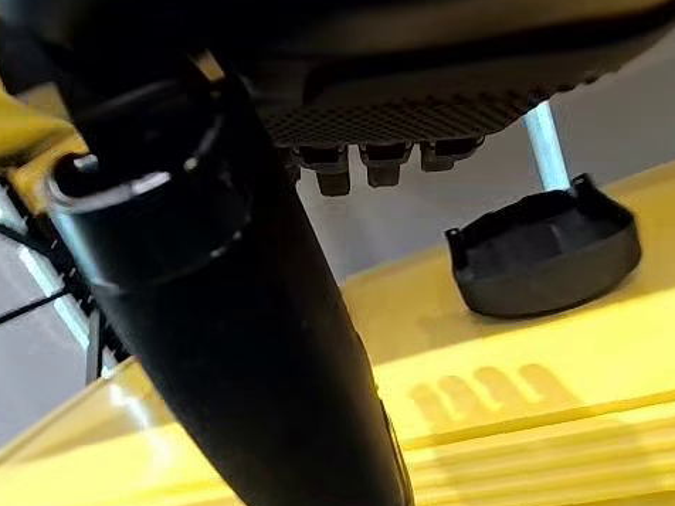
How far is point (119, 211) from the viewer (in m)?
0.051

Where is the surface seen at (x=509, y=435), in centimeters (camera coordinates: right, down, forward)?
(6.4, 6.8, 15.2)

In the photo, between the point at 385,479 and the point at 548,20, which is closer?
the point at 548,20

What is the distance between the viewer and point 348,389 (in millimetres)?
69

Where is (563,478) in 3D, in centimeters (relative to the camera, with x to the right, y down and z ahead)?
(8.1, 8.0, 14.4)

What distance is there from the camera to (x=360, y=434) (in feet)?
0.233

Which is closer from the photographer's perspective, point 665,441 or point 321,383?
point 321,383

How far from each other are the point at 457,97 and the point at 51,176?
0.176 feet

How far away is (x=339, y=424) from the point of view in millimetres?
68

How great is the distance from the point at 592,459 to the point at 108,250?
16.3cm

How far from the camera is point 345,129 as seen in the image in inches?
2.96

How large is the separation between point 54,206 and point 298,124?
3.6cm

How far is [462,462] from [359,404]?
0.108 m

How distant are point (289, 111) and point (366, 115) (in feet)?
0.039

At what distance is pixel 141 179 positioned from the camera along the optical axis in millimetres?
52

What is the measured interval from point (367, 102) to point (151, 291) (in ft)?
0.129

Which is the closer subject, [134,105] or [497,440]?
[134,105]

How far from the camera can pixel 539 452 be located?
0.476 ft

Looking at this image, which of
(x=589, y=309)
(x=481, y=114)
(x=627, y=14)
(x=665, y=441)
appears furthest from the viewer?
(x=589, y=309)

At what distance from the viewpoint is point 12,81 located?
51mm

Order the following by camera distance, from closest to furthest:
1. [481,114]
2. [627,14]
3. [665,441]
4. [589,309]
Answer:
1. [627,14]
2. [481,114]
3. [665,441]
4. [589,309]

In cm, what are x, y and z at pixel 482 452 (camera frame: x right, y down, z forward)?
(5.4, 7.4, 15.2)

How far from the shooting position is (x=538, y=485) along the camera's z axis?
14.7 centimetres
